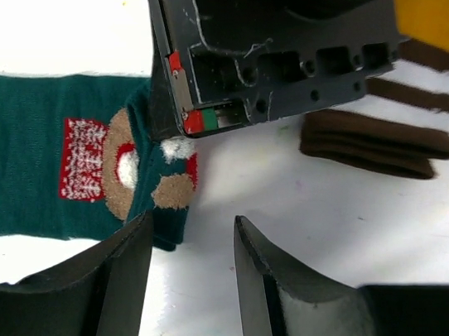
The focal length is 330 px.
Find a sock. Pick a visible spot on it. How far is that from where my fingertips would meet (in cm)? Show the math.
Where the fingertips would meet: at (192, 221), depth ~ 14.9 cm
Sock: at (50, 156), depth ~ 16.4 cm
Forward = object depth - fingertip depth = 16.4 - 14.9 = 1.5 cm
Right of the fingertips ~ -7.3 cm
Down from the fingertips ~ -3.1 cm
Straight-line distance = sqrt(forward**2 + right**2 + down**2) = sqrt(1.5**2 + (-7.3)**2 + (-3.1)**2) = 8.1 cm
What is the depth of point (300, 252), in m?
0.17
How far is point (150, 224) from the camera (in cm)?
14.2
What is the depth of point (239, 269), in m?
0.12
